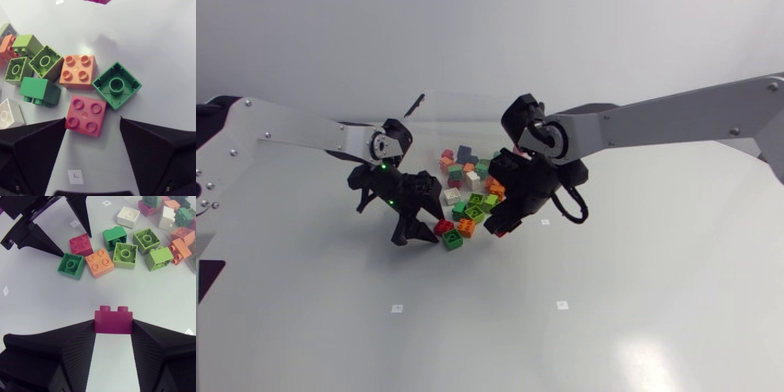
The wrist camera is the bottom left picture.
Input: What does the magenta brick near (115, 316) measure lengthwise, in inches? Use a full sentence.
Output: A ruler laid along the magenta brick near (115, 316) would read about 1.2 inches.
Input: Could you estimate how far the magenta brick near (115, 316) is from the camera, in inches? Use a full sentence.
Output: In this image, the depth of the magenta brick near (115, 316) is roughly 3.8 inches.
